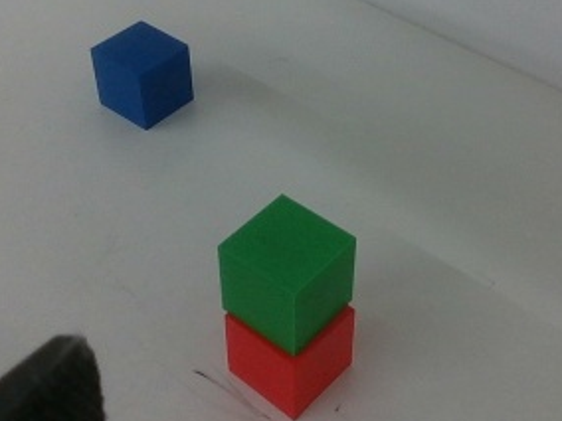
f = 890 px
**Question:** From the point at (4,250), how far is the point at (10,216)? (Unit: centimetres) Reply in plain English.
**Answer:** Approximately 2.9 centimeters.

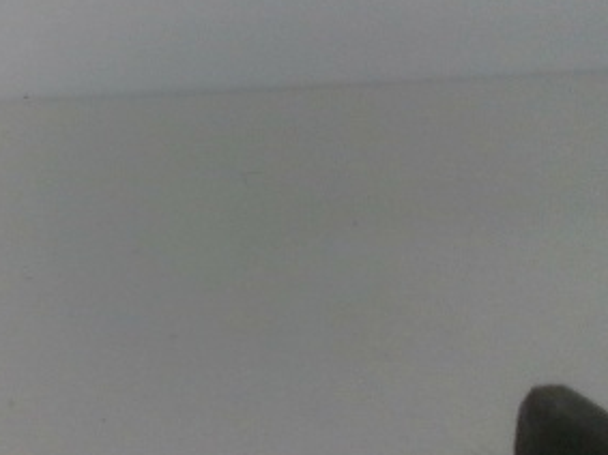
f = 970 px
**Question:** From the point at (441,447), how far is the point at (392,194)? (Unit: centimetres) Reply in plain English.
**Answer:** Approximately 18.6 centimeters.

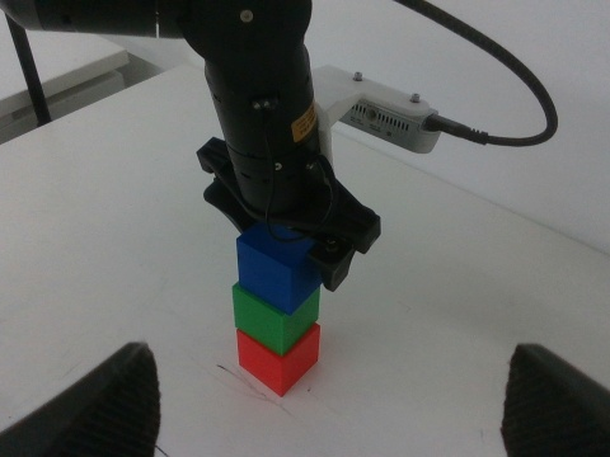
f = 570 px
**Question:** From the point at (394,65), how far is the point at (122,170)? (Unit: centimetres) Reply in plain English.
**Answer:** Approximately 35.2 centimeters.

